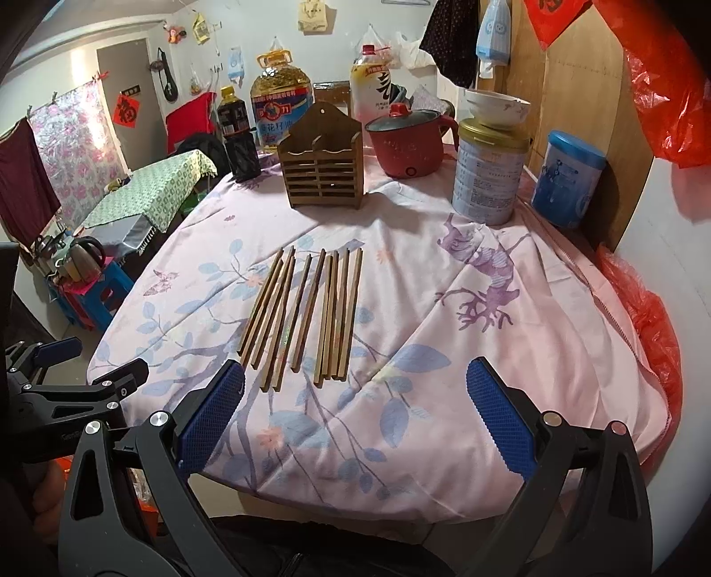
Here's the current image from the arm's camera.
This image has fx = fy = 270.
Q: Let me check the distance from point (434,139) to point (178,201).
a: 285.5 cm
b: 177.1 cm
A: b
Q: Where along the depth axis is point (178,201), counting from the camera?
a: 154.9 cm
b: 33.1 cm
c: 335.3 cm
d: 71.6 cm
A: a
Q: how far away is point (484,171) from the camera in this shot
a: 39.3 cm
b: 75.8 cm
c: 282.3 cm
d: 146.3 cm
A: a
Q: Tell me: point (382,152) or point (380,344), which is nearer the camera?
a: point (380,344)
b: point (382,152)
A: a
